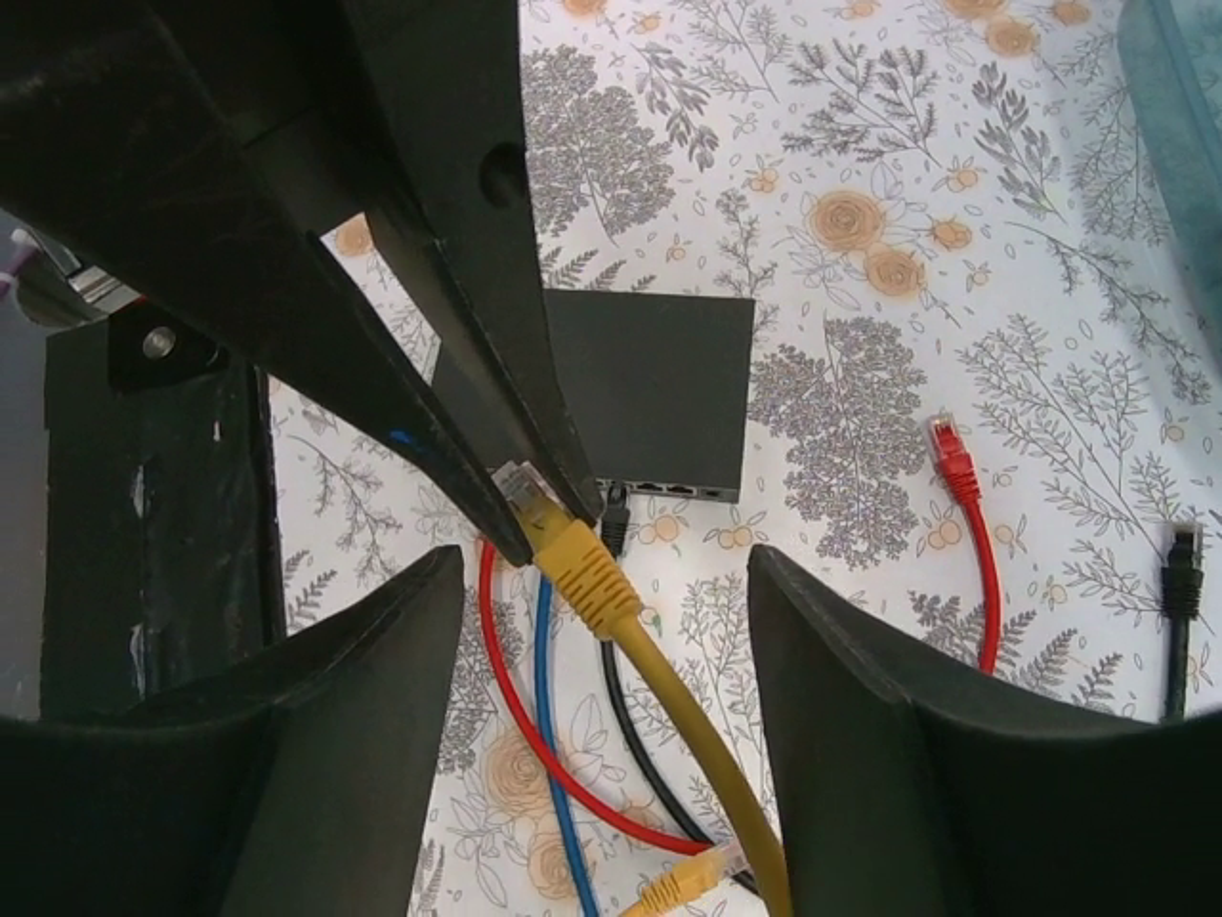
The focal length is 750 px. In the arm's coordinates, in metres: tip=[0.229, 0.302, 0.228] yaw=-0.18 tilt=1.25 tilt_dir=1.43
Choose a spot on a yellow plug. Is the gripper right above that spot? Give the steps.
Yellow plug: at (701, 870)
Where the gripper would land: (605, 564)
Offset right in the picture: about 0.015 m
Offset up in the picture: about -0.076 m
Picture right, in the arm's axes = (cos(yaw), sin(yaw)) = (cos(-0.18), sin(-0.18)) = (0.984, -0.179)
Picture up, in the arm's axes = (-sin(yaw), cos(yaw)) = (0.179, 0.984)
Move = offset right * picture right + offset up * picture up = 0.015 * (0.984, -0.179) + (-0.076) * (0.179, 0.984) = (0.001, -0.077) m
Target = tip + move = (0.229, 0.302) + (0.001, -0.077) = (0.230, 0.225) m
Length of the move = sqrt(0.001^2 + (-0.077)^2) = 0.077 m
Lined up (within 0.02 m)? 0.077 >= 0.02, so no
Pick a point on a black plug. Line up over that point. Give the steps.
Black plug: at (1180, 572)
Where the gripper would land: (605, 564)
Offset right in the picture: about 0.228 m
Offset up in the picture: about 0.039 m
Picture right, in the arm's axes = (cos(yaw), sin(yaw)) = (cos(-0.18), sin(-0.18)) = (0.984, -0.179)
Picture up, in the arm's axes = (-sin(yaw), cos(yaw)) = (0.179, 0.984)
Move = offset right * picture right + offset up * picture up = 0.228 * (0.984, -0.179) + 0.039 * (0.179, 0.984) = (0.231, -0.002) m
Target = tip + move = (0.229, 0.302) + (0.231, -0.002) = (0.460, 0.300) m
Length of the move = sqrt(0.231^2 + (-0.002)^2) = 0.231 m
Lined up before the move (within 0.02 m)? 0.231 >= 0.02, so no
